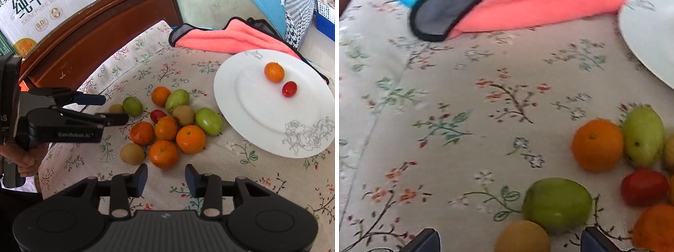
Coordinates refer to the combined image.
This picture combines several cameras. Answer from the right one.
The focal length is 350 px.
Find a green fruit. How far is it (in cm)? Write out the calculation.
Pixel: (557, 204)
Edges: (527, 190), (587, 220)
Size in the image = √((587 − 527)² + (220 − 190)²) = 67 px
Real size ≈ 3.4 cm
Distance = focal length × real size / size in the image = 350 × 3.4 / 67 = 17.8 cm
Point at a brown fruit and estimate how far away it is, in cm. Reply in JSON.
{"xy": [522, 251], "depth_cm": 15.3}
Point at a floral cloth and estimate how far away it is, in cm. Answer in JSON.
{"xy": [428, 127], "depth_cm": 23.2}
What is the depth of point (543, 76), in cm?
25.8
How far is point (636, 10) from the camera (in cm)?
28.8
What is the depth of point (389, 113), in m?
0.246
